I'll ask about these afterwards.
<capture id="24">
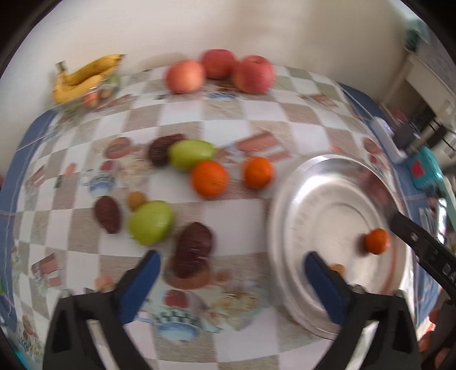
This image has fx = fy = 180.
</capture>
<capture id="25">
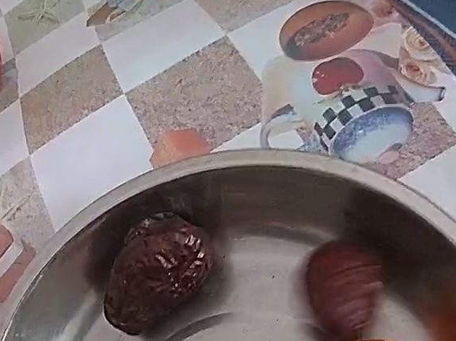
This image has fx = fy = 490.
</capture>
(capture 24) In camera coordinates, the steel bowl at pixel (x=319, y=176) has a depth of 0.209 m.
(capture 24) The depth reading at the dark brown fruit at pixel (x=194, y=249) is 0.149 m.
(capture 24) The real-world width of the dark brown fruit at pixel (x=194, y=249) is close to 0.034 m.
